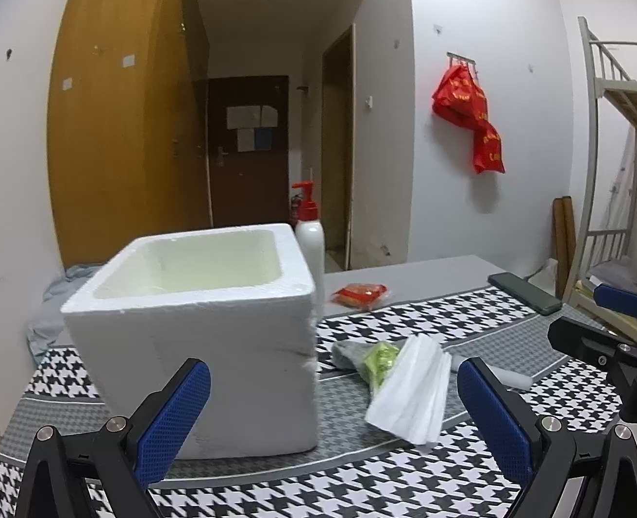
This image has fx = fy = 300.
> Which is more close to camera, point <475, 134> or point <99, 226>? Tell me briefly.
Should be point <99, 226>.
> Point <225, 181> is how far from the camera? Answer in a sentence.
The depth is 3.63m.
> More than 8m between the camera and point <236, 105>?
No.
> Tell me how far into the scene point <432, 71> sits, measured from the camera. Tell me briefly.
Looks like 1.22m.
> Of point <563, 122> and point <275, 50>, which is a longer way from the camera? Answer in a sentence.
Point <275, 50> lies farther out.
